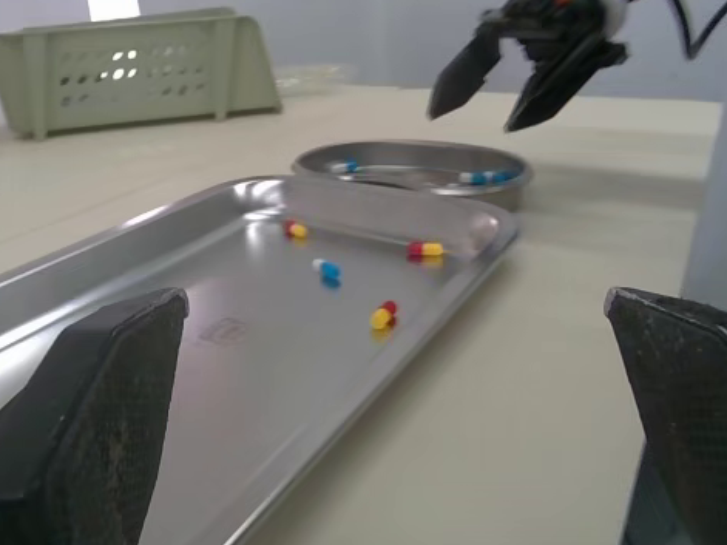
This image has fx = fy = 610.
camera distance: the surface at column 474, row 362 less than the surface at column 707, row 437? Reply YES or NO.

NO

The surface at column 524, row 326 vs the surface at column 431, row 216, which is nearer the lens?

The surface at column 524, row 326.

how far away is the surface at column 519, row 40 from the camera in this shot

Its depth is about 398 millimeters.

